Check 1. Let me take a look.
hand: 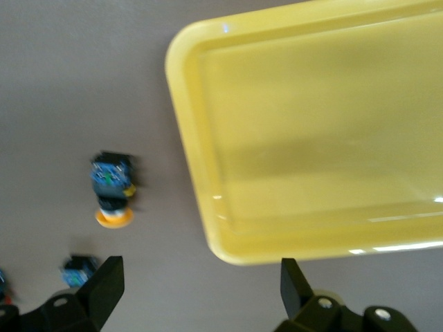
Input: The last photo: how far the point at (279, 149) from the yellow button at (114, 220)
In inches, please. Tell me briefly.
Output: roughly 7.7 inches
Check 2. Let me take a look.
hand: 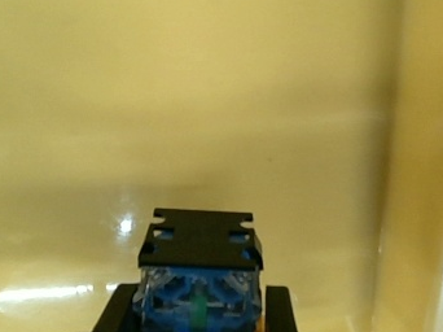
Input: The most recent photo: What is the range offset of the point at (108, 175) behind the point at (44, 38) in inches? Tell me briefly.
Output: Just about 1.3 inches.
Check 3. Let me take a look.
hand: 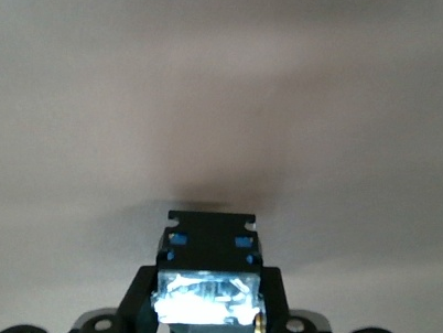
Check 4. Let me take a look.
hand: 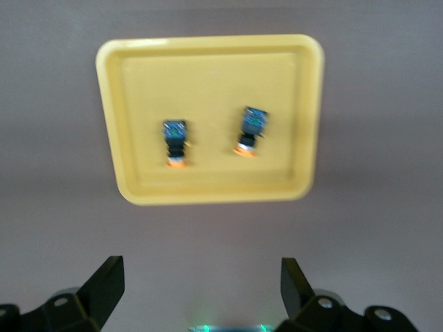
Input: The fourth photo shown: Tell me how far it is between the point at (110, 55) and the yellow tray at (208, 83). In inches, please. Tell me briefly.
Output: Best guess: 5.9 inches.
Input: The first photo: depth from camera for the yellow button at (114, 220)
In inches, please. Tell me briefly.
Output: Somewhere near 11.7 inches.
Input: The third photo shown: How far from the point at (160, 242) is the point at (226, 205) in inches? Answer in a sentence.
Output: That's roughly 1.4 inches.
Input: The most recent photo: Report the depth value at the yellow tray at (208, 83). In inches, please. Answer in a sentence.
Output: The depth is 17.1 inches.
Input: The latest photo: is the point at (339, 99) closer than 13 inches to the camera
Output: no
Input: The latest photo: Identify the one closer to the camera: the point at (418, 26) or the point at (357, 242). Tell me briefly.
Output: Looks like the point at (418, 26).
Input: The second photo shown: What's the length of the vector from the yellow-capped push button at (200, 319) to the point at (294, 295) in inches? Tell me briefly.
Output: Straight line: 3.7 inches.
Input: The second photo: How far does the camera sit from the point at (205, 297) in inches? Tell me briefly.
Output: Depth: 5.6 inches.
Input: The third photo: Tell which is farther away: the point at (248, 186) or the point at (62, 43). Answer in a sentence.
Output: That's the point at (248, 186).
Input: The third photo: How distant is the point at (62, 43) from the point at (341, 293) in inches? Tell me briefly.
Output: About 6.3 inches, straight-line.
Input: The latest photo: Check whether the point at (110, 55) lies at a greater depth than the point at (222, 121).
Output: no
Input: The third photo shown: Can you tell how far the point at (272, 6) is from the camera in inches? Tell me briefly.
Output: Close to 5.1 inches.
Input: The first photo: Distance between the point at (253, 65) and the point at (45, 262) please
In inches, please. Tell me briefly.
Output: Around 15.3 inches, point to point.
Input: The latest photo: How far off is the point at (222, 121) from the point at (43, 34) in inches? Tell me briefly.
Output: Approximately 11.9 inches.
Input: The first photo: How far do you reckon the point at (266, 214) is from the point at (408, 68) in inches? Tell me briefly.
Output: Around 8.1 inches.
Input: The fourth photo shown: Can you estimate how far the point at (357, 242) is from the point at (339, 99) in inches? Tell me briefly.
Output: Straight line: 11.7 inches.
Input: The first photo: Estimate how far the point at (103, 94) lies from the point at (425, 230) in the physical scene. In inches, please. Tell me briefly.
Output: Somewhere around 15.1 inches.
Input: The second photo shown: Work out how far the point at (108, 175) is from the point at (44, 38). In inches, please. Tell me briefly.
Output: 2.1 inches
